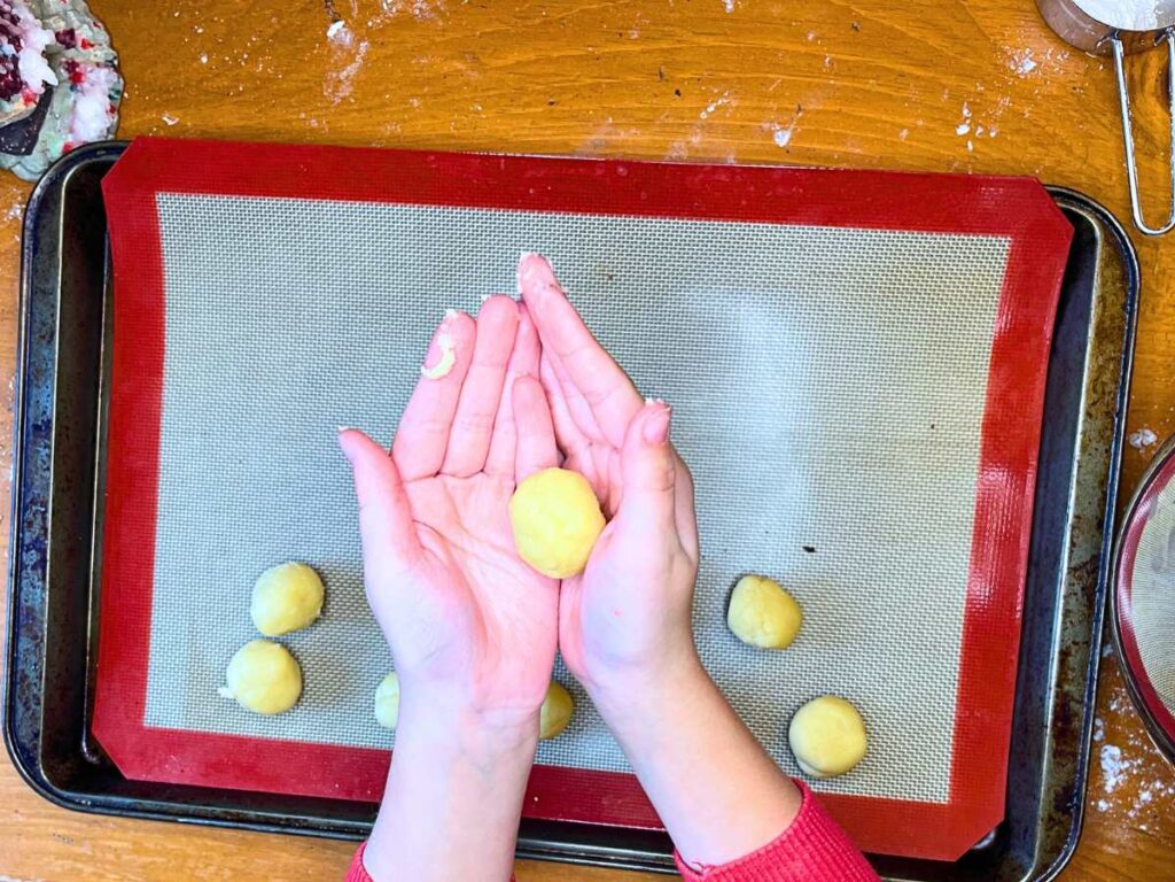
Measured point to point, the silicone baking mat at x=707, y=315 and the ball of dough at x=555, y=521 are 13.7 centimeters apart.
The depth of point x=549, y=17 is 56.9 centimeters.
The real-world distance between point x=549, y=17 and point x=723, y=2 is approximately 7.7 centimeters.
From the camera's viewpoint, the farther of the ball of dough at x=555, y=521 and the silicone baking mat is the silicone baking mat.
By my estimate, point x=892, y=431 is 56.4 centimeters from the camera.
The range from the camera to point x=222, y=201 is 56.8 centimeters.
